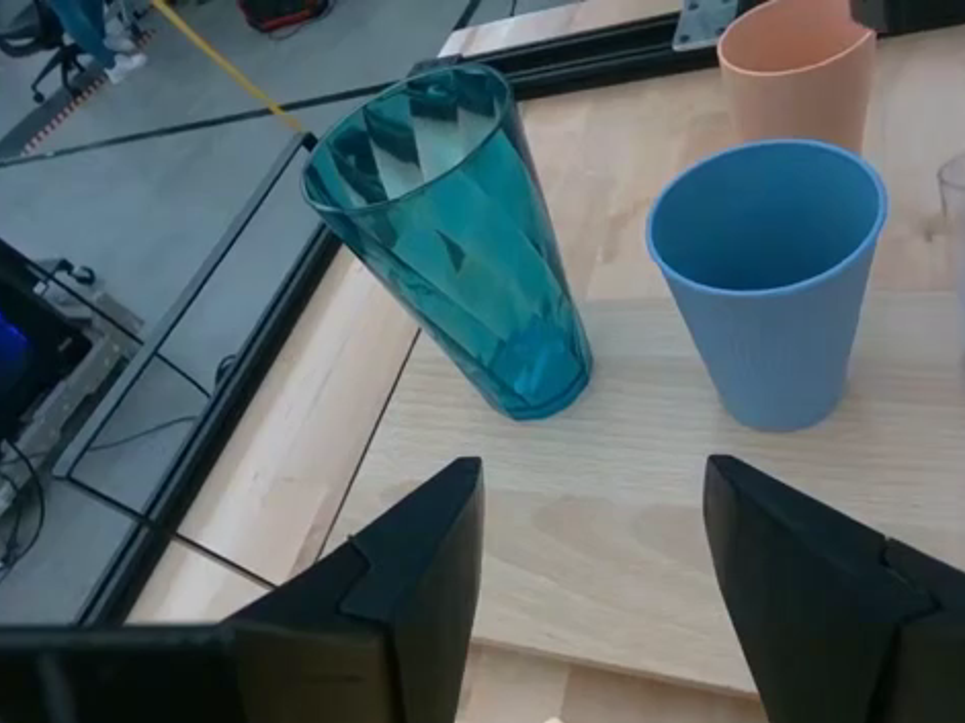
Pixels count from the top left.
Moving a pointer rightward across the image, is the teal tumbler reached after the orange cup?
No.
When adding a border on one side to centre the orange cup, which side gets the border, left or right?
Right.
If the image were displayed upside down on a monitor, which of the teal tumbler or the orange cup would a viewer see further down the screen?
The orange cup.
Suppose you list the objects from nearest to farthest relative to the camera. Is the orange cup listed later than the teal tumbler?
Yes.
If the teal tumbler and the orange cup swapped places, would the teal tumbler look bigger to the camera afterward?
No.
